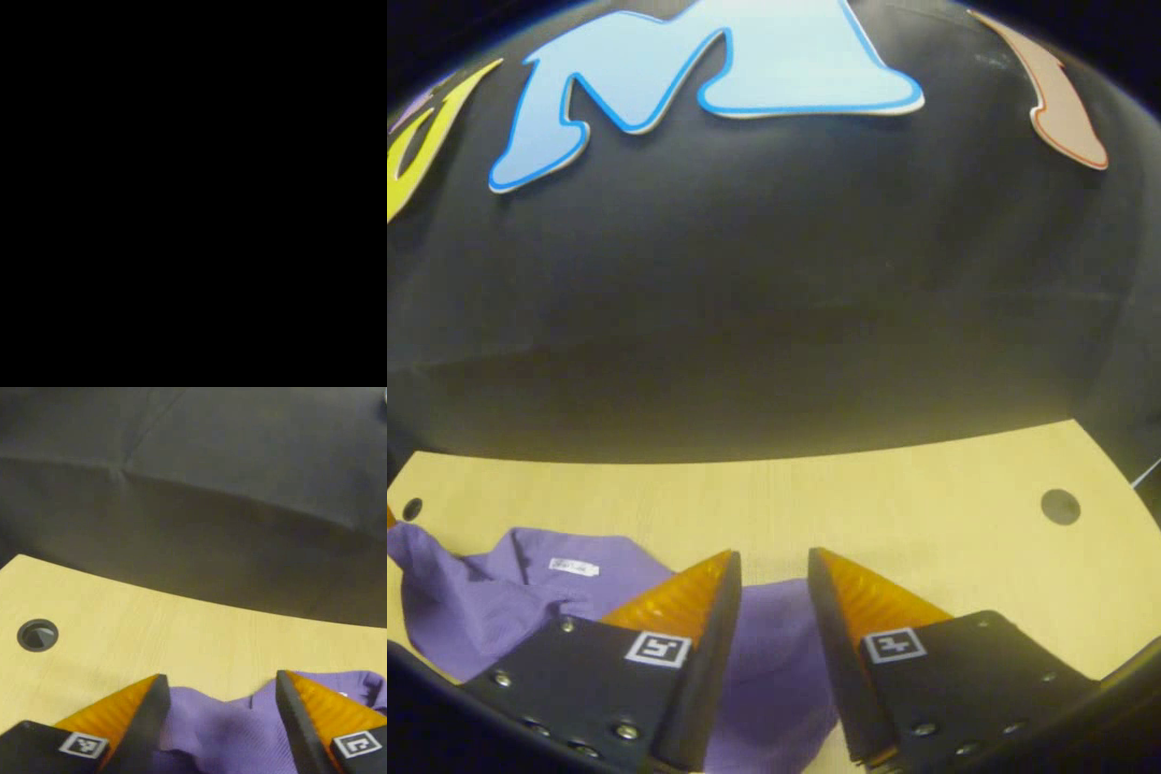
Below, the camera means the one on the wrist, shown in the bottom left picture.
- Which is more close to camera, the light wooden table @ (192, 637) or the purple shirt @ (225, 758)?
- That would be the purple shirt.
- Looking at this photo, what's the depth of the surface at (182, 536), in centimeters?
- 33.7 centimeters, roughly.
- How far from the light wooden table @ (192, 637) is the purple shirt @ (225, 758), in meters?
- 0.176 meters
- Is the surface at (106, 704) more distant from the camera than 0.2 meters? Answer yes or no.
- no
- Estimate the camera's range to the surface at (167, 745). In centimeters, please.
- Looks like 18.3 centimeters.
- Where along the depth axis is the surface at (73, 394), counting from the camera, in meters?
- Close to 0.248 meters.
